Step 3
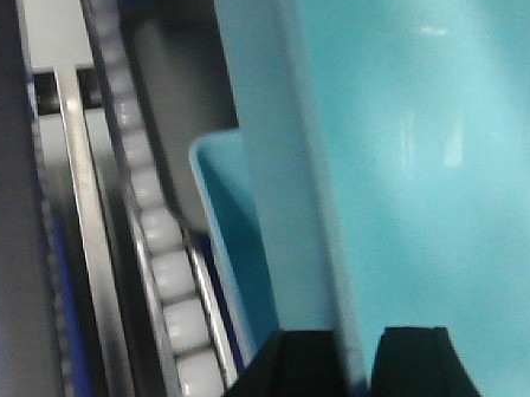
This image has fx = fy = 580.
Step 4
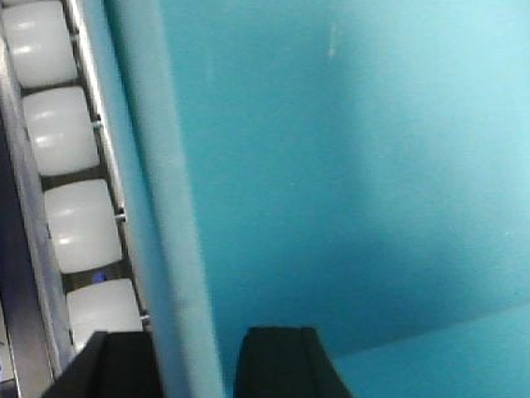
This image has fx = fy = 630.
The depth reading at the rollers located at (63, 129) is 9.6 inches.
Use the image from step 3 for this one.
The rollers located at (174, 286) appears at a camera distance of 15.1 inches.
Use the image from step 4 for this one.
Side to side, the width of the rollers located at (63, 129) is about 0.9 inches.
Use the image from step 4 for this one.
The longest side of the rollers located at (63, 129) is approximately 1.4 inches.
